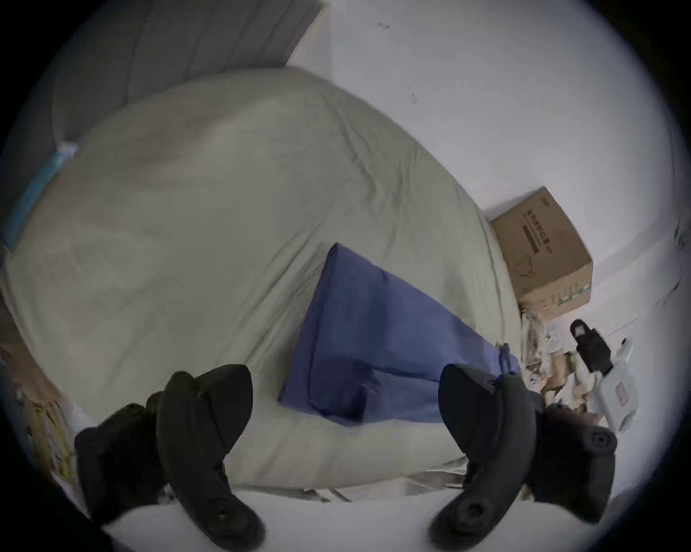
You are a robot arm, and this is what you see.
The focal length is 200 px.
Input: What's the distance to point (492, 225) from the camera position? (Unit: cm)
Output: 113.1 cm.
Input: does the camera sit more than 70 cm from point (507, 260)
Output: Yes.
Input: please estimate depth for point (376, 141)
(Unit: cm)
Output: 53.1 cm.
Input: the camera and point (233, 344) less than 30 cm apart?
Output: Yes.
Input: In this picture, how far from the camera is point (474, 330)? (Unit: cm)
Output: 38.9 cm.
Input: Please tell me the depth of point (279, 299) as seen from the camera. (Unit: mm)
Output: 190 mm.
